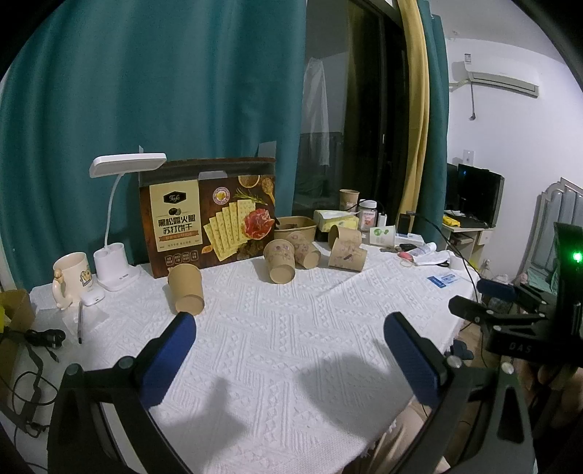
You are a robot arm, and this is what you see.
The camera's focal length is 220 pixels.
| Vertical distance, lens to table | 26.3 centimetres. |
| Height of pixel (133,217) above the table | 12.2 centimetres. |
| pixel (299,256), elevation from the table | 3.3 centimetres. |
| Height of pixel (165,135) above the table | 32.7 centimetres. |
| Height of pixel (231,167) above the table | 23.4 centimetres. |
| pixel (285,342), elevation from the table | 0.0 centimetres. |
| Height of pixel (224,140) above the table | 30.9 centimetres. |
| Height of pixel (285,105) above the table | 41.4 centimetres. |
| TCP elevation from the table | 17.9 centimetres. |
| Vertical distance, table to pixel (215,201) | 15.8 centimetres. |
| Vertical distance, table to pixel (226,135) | 32.3 centimetres. |
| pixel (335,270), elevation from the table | 0.0 centimetres. |
